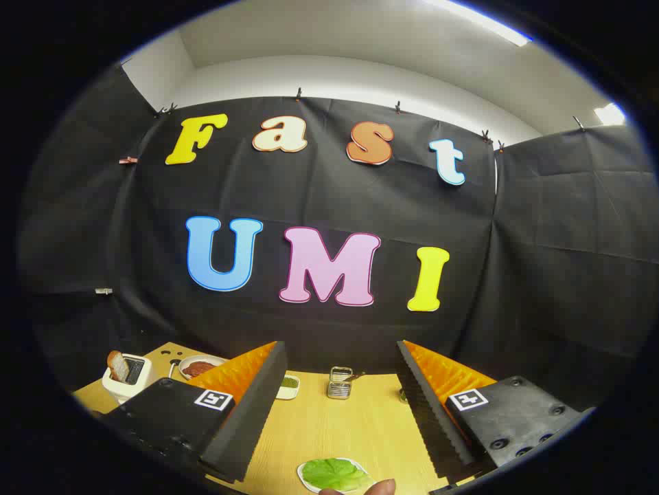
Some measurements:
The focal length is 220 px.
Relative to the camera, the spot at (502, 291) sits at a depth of 781 millimetres.
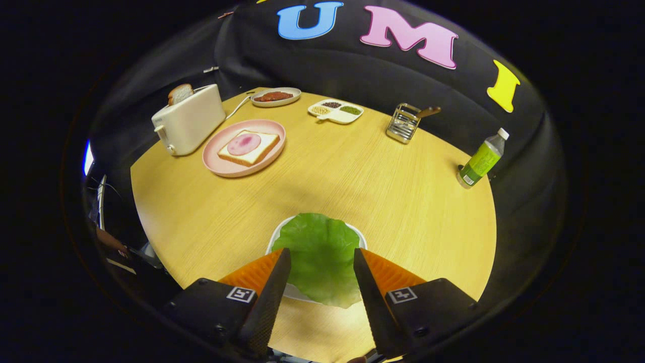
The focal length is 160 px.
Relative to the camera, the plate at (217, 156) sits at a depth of 311 millimetres.
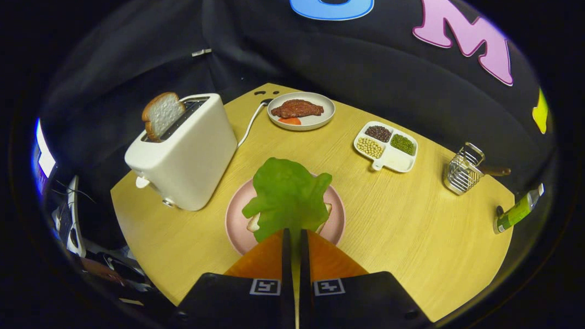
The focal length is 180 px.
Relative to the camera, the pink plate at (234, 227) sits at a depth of 272 millimetres.
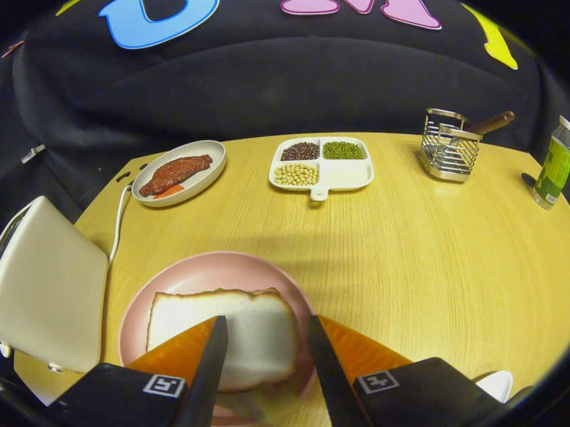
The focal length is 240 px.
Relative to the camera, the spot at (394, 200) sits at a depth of 297 millimetres.
